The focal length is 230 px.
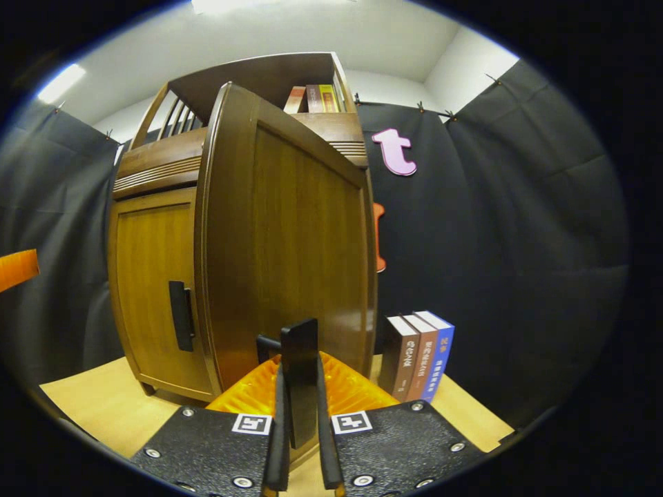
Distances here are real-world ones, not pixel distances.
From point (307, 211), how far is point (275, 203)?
48mm

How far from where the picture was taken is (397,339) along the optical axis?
0.425m

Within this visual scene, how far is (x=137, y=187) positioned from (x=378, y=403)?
1.843 ft

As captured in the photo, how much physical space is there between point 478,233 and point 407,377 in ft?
2.624

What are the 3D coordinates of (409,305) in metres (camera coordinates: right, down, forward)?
(0.328, 0.260, 0.844)

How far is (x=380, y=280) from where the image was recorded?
84.6 centimetres

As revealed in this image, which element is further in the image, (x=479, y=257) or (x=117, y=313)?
(x=479, y=257)

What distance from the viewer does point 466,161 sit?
0.886 m

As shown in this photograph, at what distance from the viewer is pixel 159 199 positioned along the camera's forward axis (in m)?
0.334

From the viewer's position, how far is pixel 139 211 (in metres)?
0.330

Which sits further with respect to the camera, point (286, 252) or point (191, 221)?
point (191, 221)

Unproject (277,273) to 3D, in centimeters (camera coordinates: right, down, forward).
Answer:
(-4.5, 2.3, 18.0)

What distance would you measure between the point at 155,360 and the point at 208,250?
0.469 m

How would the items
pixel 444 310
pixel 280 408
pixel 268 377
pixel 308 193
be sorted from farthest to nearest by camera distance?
pixel 444 310 → pixel 308 193 → pixel 268 377 → pixel 280 408

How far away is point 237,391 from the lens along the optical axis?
81mm

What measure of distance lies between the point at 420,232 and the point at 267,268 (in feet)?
2.687

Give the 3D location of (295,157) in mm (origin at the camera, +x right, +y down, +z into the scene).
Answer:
(-34, -111, 214)

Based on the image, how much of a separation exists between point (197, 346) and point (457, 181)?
1.176m

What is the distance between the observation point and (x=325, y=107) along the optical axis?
0.510 meters

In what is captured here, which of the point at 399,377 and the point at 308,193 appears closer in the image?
the point at 308,193

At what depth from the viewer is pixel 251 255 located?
156mm

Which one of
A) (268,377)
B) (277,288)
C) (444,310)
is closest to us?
(268,377)

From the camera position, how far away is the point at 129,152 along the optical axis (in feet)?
1.080
